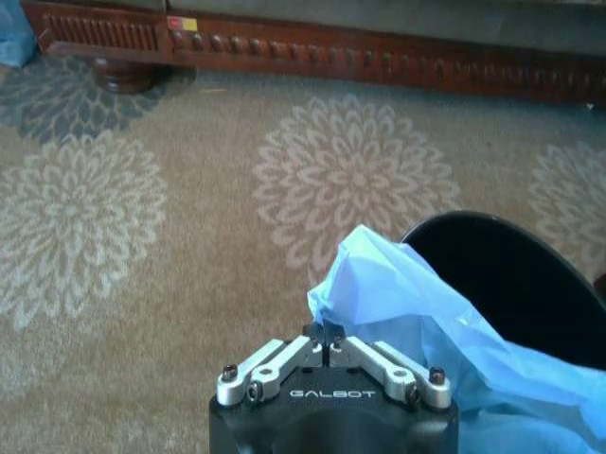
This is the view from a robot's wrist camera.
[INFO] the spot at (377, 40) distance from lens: 64cm
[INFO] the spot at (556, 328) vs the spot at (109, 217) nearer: the spot at (556, 328)
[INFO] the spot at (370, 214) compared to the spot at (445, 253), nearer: the spot at (445, 253)
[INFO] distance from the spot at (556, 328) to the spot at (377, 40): 51cm
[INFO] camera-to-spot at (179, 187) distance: 61cm
